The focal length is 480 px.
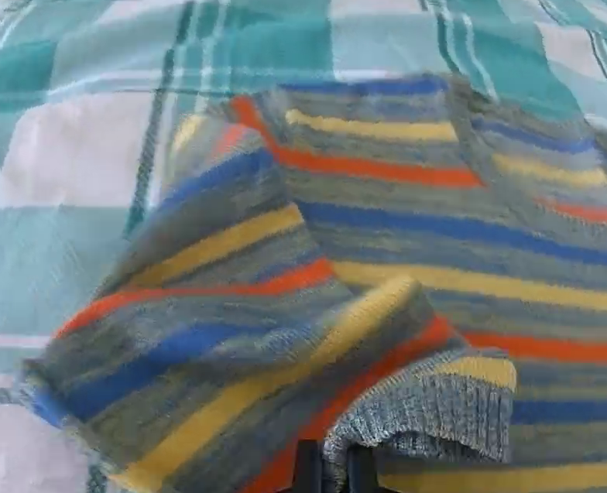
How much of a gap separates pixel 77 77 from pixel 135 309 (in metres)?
0.198

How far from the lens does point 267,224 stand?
0.557ft

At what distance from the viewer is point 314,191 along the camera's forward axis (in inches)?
8.57

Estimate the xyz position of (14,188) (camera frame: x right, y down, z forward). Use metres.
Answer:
(-0.143, -0.035, 0.207)

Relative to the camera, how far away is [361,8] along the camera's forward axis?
0.320m

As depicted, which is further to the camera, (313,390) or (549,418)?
(549,418)

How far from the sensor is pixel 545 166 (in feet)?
0.809

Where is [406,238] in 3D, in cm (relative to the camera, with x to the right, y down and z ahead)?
(4.5, -0.4, 20.7)

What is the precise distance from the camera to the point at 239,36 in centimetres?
28.6

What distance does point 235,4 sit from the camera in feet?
1.001

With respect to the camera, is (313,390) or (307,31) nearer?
(313,390)

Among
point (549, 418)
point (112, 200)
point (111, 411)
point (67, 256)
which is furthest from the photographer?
point (112, 200)

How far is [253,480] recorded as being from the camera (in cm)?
12.1

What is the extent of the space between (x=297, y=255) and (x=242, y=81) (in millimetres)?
143

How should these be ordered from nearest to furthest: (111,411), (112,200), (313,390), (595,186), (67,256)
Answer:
(111,411) < (313,390) < (67,256) < (112,200) < (595,186)

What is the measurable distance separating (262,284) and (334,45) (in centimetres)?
20.0

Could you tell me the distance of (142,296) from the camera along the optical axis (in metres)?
0.137

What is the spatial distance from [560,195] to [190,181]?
0.628 feet

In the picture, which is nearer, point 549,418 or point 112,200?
point 549,418

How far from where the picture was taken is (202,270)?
15.2 cm

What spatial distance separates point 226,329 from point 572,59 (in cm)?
38.2

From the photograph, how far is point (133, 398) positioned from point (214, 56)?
0.221 metres

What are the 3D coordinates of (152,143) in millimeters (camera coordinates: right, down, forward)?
(-76, -54, 231)
